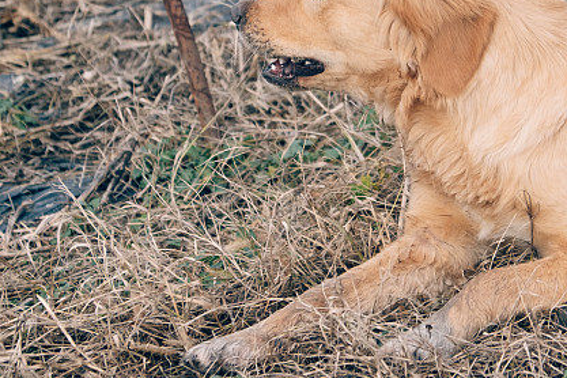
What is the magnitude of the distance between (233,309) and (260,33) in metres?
1.09

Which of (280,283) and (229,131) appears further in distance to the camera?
(229,131)

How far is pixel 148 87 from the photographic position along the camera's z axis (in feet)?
16.5

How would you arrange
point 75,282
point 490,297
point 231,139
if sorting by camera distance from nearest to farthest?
point 490,297
point 75,282
point 231,139

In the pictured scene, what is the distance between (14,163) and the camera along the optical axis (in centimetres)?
468

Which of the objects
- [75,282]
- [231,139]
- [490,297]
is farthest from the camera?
[231,139]

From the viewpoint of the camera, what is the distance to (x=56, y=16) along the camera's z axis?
572 centimetres

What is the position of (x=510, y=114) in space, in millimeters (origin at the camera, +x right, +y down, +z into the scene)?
(845, -275, 3208)

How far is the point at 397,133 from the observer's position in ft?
12.7

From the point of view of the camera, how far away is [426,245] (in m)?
3.54

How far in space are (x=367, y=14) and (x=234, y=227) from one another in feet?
3.77

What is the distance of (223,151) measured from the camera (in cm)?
437

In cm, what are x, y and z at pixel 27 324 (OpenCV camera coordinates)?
(-93, 49, 340)

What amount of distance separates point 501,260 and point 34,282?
6.29 feet

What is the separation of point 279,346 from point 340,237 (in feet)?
2.25

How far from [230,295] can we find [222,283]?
0.22 ft

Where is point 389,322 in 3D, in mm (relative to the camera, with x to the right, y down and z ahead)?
(402, 506, 3336)

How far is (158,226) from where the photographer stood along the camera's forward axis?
13.3 ft

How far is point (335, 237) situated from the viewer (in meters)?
3.75

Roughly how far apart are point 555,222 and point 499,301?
371 millimetres

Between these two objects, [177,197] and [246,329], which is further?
[177,197]

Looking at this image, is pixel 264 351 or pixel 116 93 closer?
pixel 264 351

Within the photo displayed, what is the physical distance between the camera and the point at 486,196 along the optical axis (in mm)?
3309
